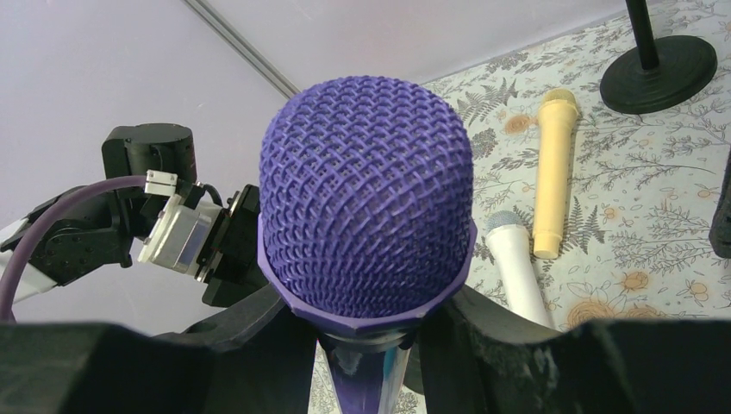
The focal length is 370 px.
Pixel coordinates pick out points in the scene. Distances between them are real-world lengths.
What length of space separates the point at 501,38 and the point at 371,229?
738 millimetres

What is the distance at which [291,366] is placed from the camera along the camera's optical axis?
0.085 metres

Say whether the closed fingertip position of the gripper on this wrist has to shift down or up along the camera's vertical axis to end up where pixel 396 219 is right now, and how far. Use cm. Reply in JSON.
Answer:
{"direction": "up", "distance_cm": 1.7}

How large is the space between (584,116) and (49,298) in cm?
92.2

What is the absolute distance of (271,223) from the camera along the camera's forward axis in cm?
7.3

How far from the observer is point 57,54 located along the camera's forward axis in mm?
685

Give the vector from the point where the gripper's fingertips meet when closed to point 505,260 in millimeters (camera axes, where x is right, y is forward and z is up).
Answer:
(150, 258, -35)

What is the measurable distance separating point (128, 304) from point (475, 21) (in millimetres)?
865

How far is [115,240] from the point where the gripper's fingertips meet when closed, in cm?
27.6

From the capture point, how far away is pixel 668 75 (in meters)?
0.422

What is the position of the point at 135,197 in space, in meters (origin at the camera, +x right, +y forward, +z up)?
(-0.207, 0.328, 0.013)

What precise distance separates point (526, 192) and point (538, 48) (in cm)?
30.1

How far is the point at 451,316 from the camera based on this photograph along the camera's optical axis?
0.268 feet

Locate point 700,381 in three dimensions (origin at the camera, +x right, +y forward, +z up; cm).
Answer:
(2.7, 3.0, -1.4)

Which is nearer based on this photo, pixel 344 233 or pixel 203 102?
pixel 344 233

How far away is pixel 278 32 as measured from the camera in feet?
2.825

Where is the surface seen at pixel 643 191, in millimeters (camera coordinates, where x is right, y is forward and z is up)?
(288, 387, 20)

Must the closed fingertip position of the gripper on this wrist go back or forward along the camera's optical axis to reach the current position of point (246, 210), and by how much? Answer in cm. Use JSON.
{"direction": "forward", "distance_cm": 15.4}

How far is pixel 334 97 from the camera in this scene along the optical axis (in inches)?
2.66

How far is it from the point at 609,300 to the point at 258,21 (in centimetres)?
87.3

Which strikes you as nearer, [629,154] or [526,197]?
[629,154]

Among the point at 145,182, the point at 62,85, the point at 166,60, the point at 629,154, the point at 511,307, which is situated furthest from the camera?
the point at 166,60

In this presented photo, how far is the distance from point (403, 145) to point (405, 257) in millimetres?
19

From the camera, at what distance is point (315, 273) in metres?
0.069

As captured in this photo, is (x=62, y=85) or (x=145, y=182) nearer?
(x=145, y=182)

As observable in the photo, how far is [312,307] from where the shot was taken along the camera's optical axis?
7.7cm

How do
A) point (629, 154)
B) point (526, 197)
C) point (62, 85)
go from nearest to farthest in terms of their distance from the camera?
1. point (629, 154)
2. point (526, 197)
3. point (62, 85)
